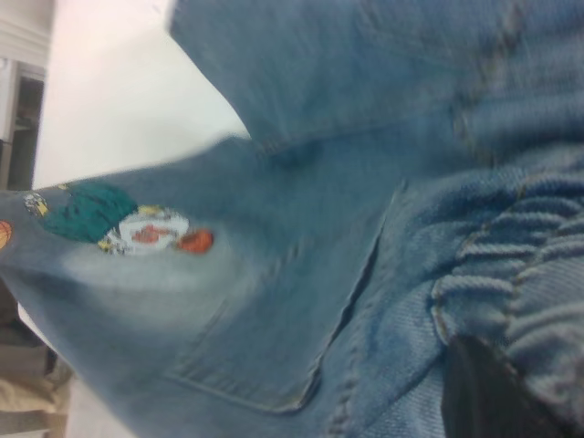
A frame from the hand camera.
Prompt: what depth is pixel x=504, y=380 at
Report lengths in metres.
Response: Roughly 0.099 metres from the viewpoint.

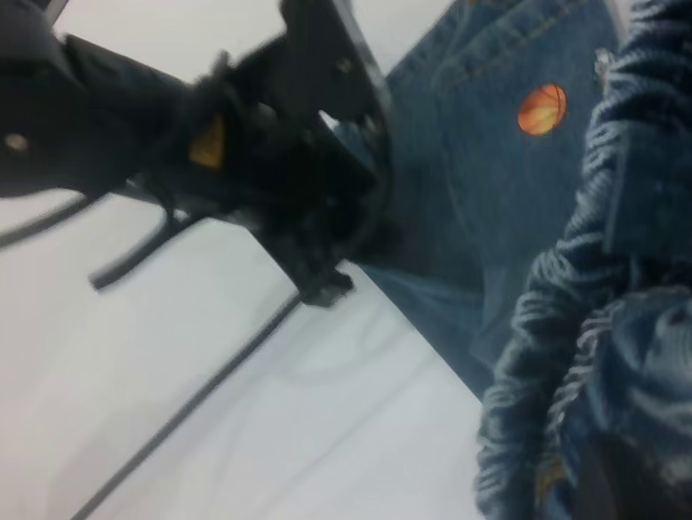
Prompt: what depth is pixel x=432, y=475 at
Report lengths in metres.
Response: Roughly 0.380 metres from the viewpoint.

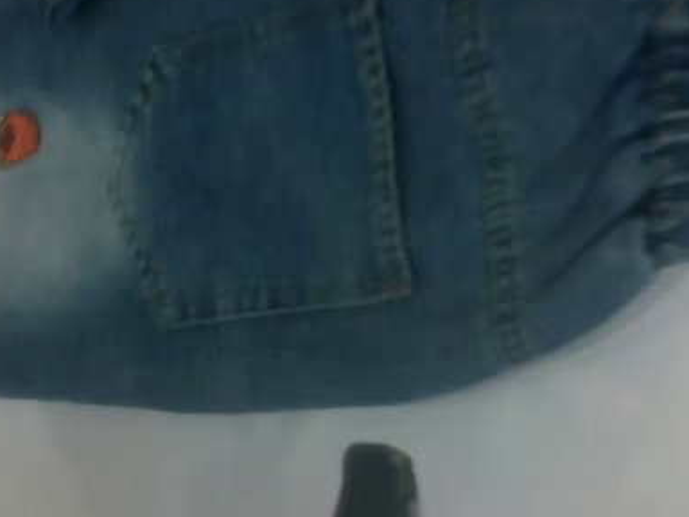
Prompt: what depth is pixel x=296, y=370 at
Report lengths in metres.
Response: Roughly 0.390 metres from the viewpoint.

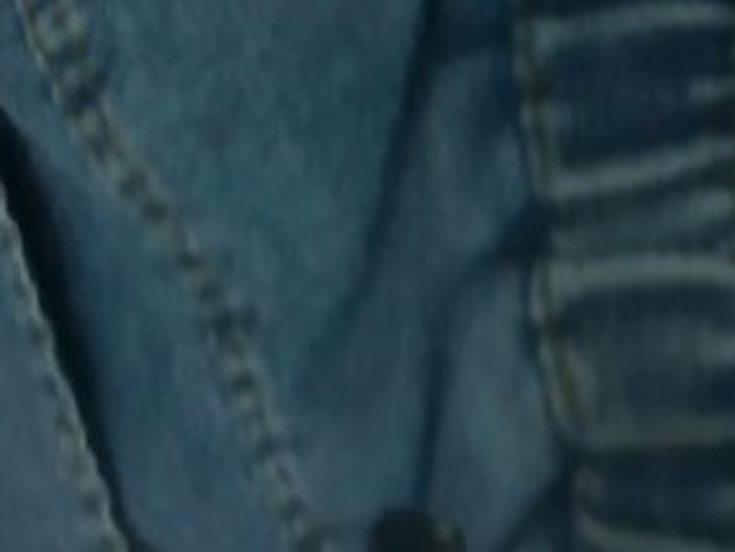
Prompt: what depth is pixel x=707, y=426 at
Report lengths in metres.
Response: Roughly 0.129 metres from the viewpoint.

